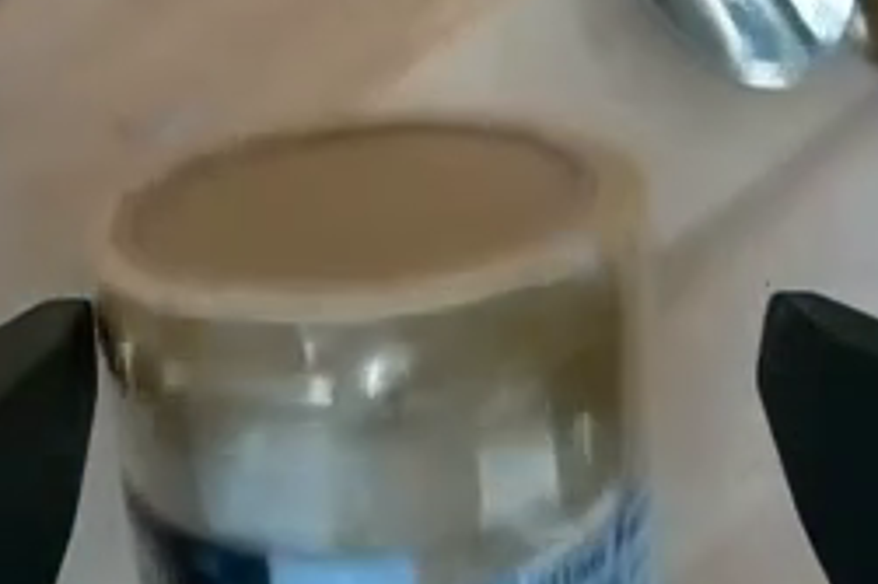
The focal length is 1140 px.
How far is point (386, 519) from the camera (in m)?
0.10
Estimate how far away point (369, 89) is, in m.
0.14
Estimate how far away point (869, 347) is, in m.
0.09
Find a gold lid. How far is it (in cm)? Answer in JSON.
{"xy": [376, 417], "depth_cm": 9.4}
